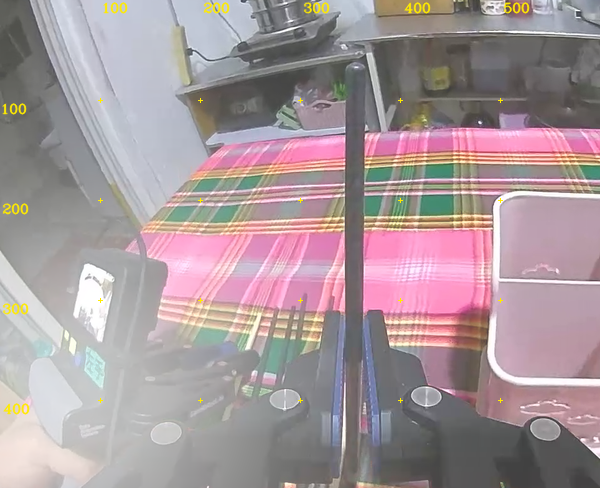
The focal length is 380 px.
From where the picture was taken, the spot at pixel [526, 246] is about 19.4 cm away.
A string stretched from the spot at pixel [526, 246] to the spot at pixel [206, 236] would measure 38.9 cm.
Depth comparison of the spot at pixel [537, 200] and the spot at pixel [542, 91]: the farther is the spot at pixel [542, 91].
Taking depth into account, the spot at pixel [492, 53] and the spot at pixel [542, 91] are 24.3 cm apart.
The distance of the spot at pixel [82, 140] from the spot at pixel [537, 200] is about 198.2 cm.
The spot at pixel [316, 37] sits 116.6 cm from the camera.
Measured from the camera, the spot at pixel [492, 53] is 118.0 cm away.
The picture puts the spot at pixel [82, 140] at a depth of 165.4 cm.
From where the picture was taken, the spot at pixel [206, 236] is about 49.0 cm away.
